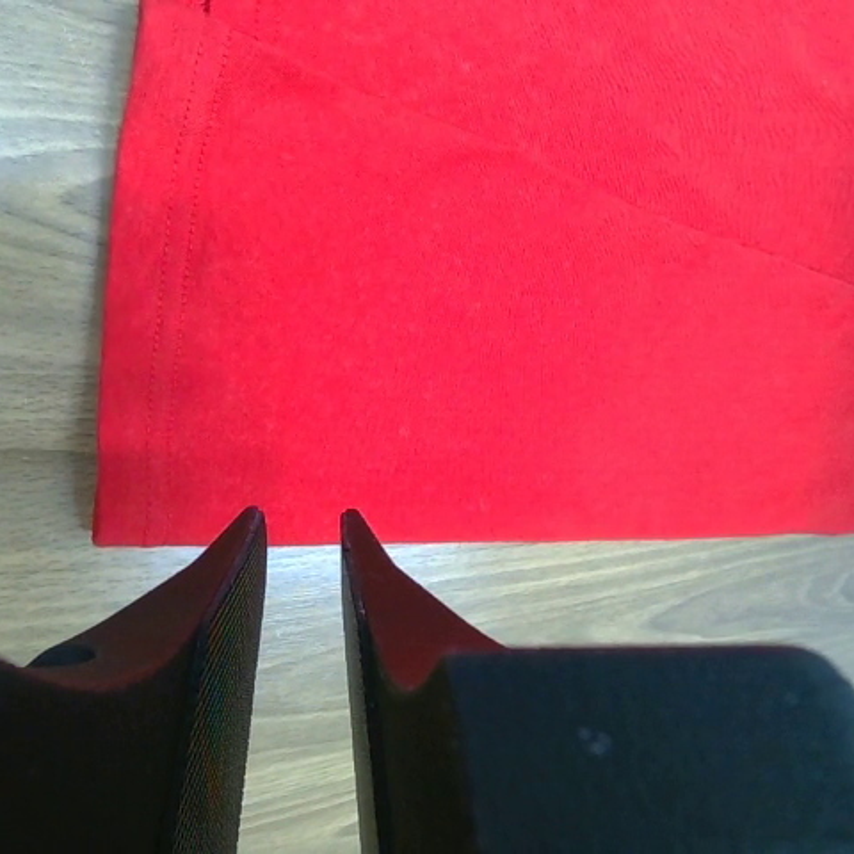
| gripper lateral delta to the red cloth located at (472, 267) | 5 cm to the right |
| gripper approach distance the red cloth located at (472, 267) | 11 cm |
